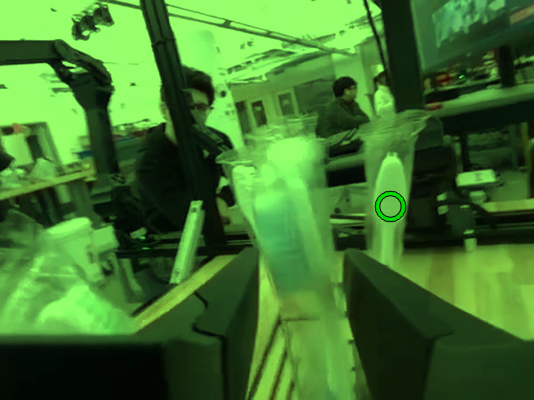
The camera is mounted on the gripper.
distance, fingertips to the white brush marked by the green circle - 0.070 meters
